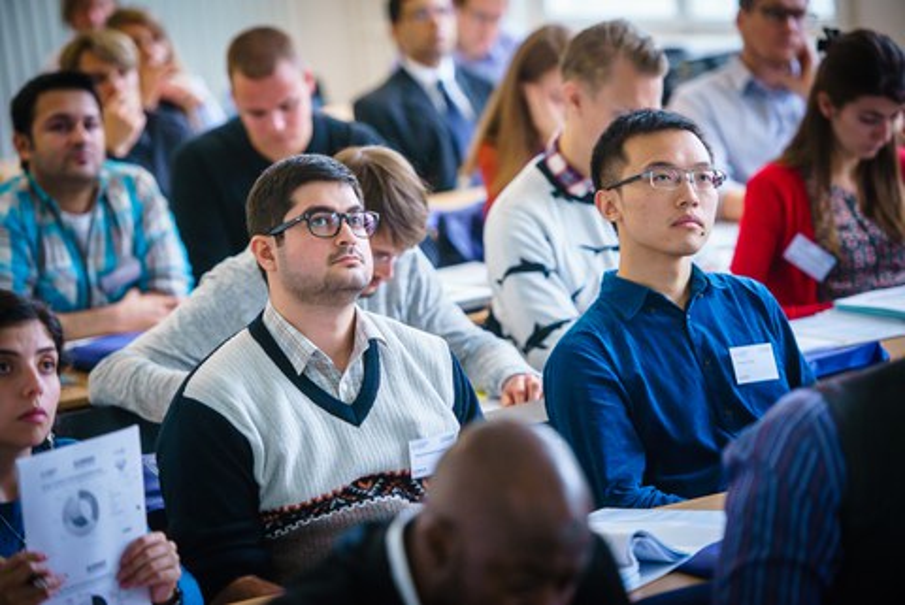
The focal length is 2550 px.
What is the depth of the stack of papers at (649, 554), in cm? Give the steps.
Edges: (590, 522), (724, 522)
Physical size ≈ 21.4 cm
Size in the image = 724 - 590 = 134 px
Distance from the camera = focal length × physical size / size in the image = 2550 × 21.4 / 134 = 407.2 cm
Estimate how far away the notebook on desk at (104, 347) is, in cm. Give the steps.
Edges: (65, 352), (140, 334)
Physical size ≈ 21.6 cm
Size in the image = √((140 - 65)² + (352 - 334)²) = 77 px
Distance from the camera = focal length × physical size / size in the image = 2550 × 21.6 / 77 = 715.3 cm
